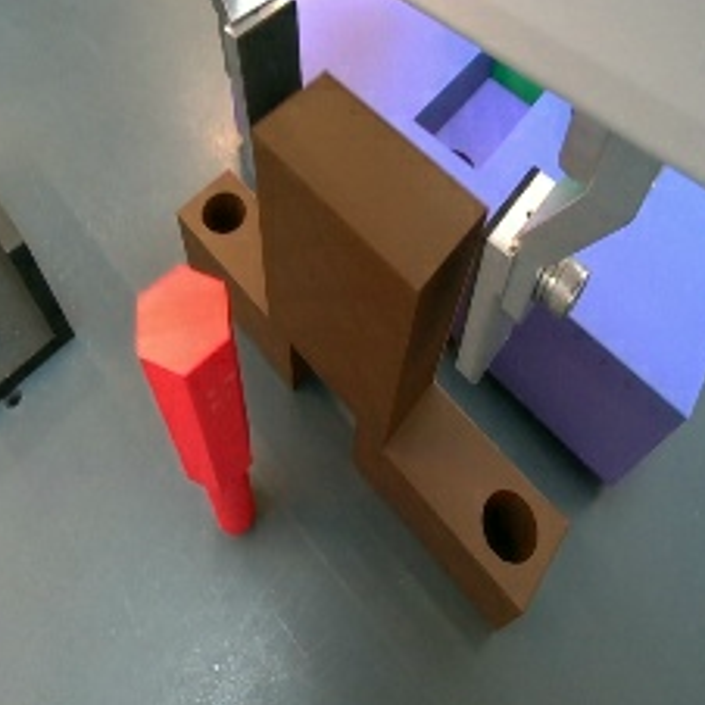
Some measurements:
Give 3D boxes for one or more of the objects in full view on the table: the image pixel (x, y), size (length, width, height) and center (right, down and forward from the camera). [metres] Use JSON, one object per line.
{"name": "red hexagonal peg", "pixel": [185, 347], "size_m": [0.020, 0.020, 0.100], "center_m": [-0.041, 0.020, 0.149]}

